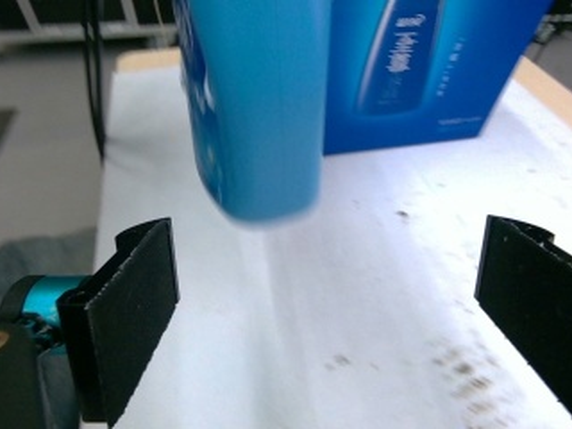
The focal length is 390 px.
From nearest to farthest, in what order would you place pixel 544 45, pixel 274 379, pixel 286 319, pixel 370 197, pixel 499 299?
1. pixel 499 299
2. pixel 274 379
3. pixel 286 319
4. pixel 370 197
5. pixel 544 45

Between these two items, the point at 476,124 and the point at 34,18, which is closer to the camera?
the point at 476,124

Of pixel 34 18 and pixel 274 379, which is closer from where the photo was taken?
pixel 274 379

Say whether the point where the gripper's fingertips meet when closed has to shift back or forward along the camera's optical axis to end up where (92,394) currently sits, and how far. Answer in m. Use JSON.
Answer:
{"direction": "back", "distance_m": 0.047}

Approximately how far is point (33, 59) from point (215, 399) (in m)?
2.01

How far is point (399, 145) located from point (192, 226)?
222 millimetres

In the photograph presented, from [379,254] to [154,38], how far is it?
188.3cm

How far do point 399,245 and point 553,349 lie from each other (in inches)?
9.74

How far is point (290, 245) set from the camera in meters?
0.32

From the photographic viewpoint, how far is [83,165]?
4.183 feet

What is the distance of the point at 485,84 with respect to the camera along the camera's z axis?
1.182 feet

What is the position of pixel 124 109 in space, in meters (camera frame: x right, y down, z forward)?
(-0.179, -0.116, 0.429)

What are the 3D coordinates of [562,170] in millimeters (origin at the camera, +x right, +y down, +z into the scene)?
(276, -44, 385)

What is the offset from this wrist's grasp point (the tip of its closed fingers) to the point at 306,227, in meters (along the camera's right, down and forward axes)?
(0.009, 0.005, 0.215)

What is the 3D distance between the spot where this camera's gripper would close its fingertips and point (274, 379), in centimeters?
16.7

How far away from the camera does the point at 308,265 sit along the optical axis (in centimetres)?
30.3

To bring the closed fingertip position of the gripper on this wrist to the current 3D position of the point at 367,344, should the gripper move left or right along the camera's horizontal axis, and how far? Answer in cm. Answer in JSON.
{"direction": "right", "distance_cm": 4.7}

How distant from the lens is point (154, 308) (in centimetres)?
8.5

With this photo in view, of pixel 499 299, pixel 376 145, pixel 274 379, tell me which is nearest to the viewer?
pixel 499 299

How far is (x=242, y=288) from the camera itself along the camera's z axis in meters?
0.29

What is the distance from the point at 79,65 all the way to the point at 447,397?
76.60 inches

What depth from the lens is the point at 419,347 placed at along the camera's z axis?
0.863 feet

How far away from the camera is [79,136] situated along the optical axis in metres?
1.38

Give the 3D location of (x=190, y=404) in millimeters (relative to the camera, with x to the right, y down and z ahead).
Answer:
(-58, 116, 235)

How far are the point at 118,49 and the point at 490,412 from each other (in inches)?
78.74

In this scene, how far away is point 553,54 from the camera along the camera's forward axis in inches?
76.95
